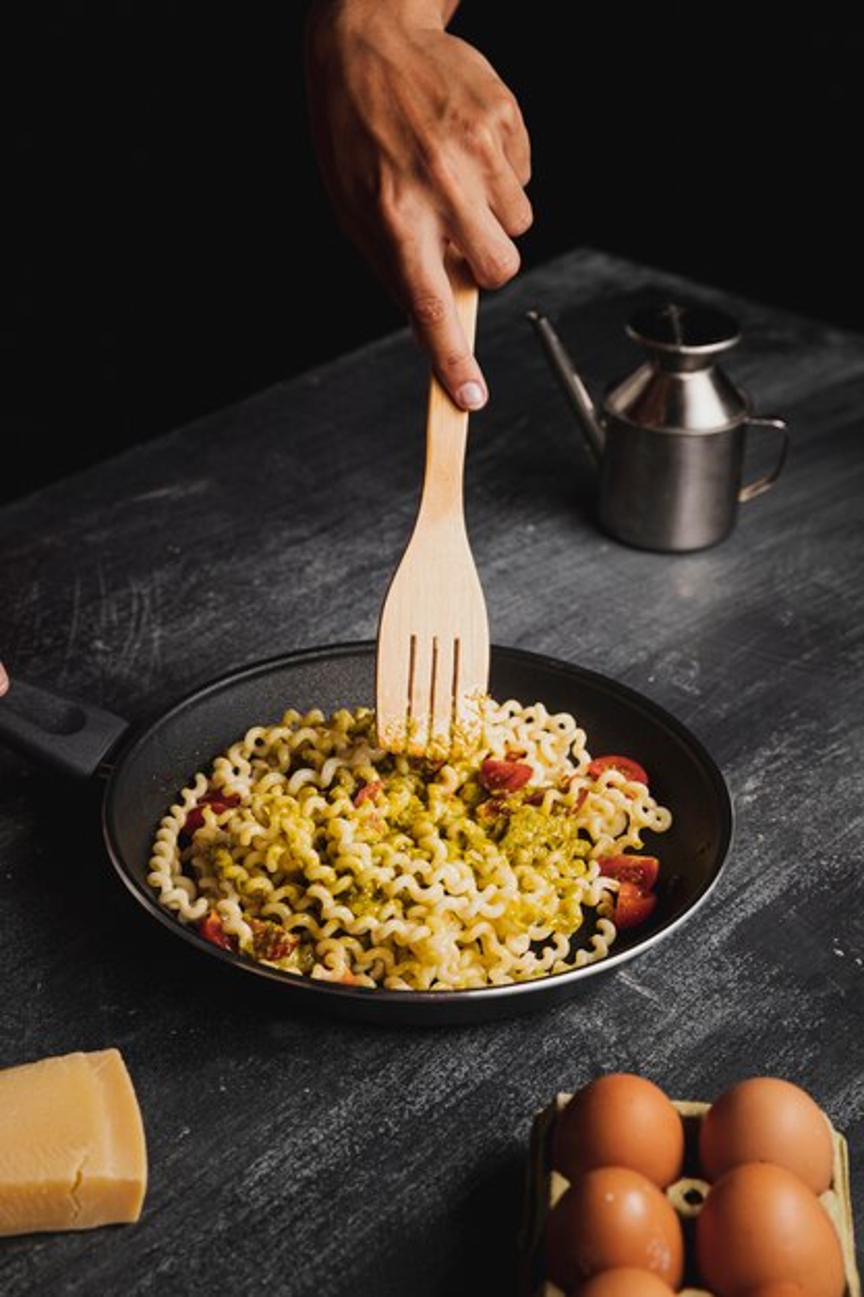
Query: How far is the cooked pasta at pixel (405,852) from me, looking through this camera, in cm?
Result: Around 104.1 cm.
Query: Let me know the depth of the wooden fork at pixel (436,593). Measure in cm.
Result: About 108.0 cm.
Query: Answer this for the image: the nonstick pan interior at pixel (353,688) closer to the camera than the brown egg at pixel (767,1235)? True or false?
Result: false
